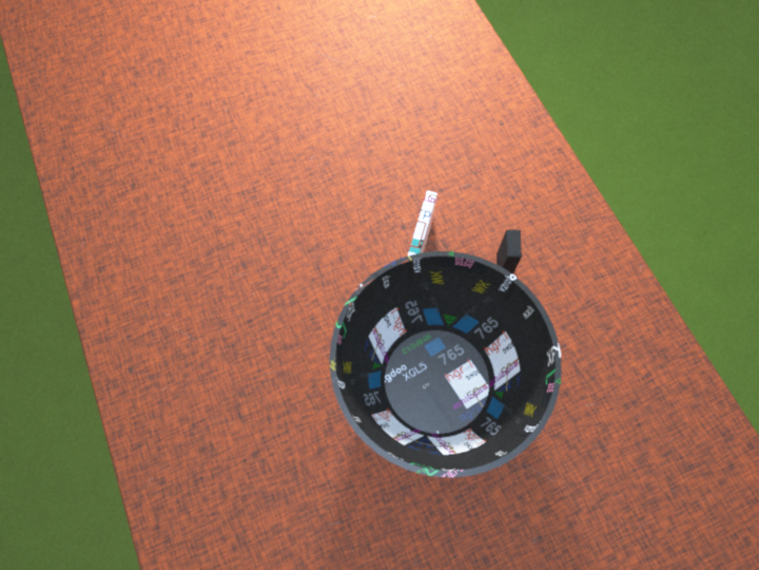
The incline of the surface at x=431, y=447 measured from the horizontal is 60°.
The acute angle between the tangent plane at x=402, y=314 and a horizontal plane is 60°.
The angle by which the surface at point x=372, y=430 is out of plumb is 19°.
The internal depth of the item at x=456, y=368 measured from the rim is 3.6 inches.
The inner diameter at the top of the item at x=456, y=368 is 7.0 inches.
